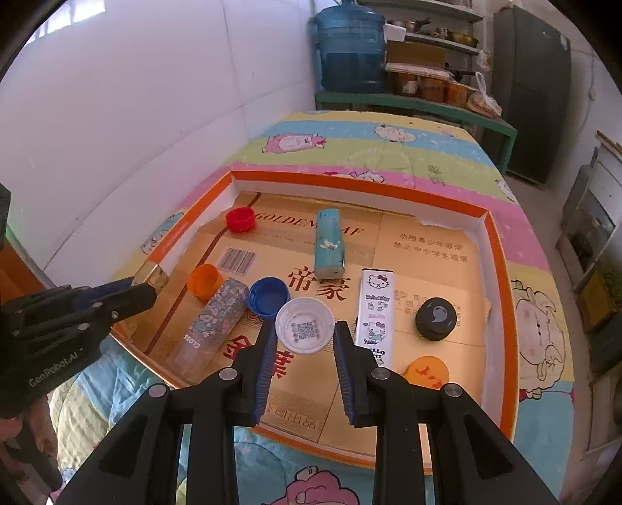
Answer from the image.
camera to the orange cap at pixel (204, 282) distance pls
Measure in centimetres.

roughly 18.5 cm

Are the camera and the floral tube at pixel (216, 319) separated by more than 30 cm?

no

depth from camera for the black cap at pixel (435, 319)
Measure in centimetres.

roughly 14.3 cm

